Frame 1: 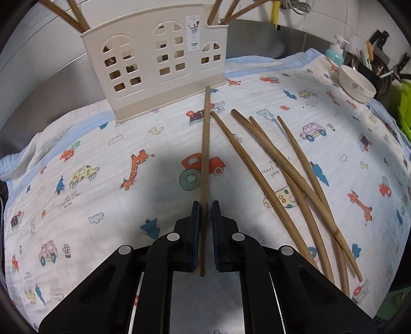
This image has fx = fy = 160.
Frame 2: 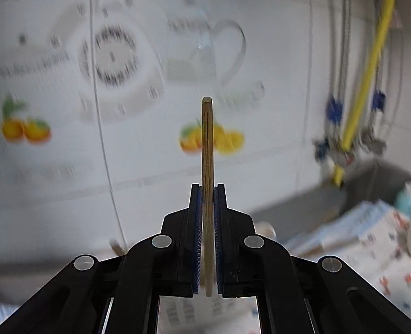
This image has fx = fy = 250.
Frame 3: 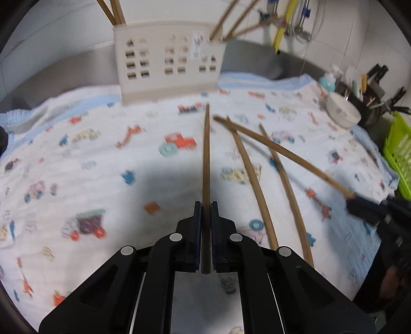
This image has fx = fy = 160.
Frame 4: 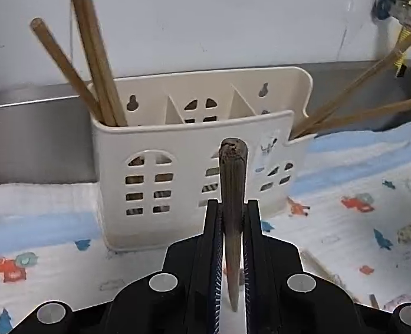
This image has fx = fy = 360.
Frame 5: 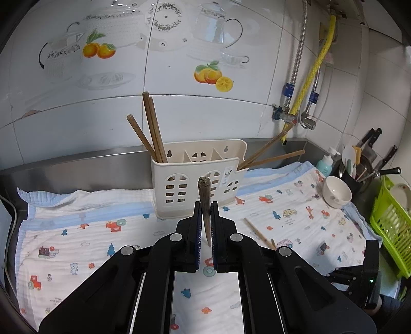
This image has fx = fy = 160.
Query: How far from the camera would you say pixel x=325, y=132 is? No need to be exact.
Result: 52 cm
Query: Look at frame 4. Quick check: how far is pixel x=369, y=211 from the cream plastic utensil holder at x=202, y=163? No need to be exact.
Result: 24 cm
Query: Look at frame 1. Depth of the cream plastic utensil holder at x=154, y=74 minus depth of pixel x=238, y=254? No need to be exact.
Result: 10 cm
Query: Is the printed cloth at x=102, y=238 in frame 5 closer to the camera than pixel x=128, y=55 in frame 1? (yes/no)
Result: no
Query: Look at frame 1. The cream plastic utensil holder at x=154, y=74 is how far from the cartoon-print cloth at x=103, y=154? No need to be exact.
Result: 12 cm
